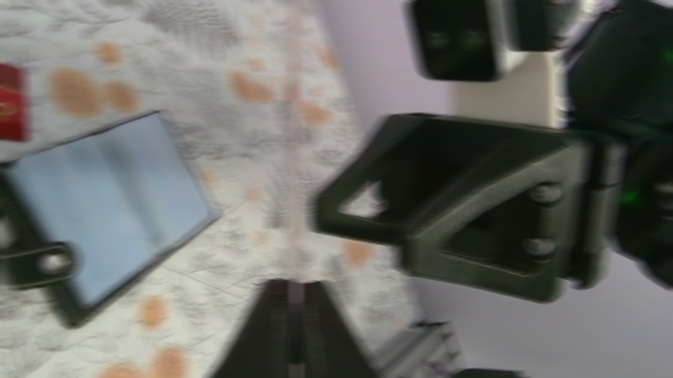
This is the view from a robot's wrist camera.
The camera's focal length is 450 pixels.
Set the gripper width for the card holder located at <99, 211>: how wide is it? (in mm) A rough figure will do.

102 millimetres

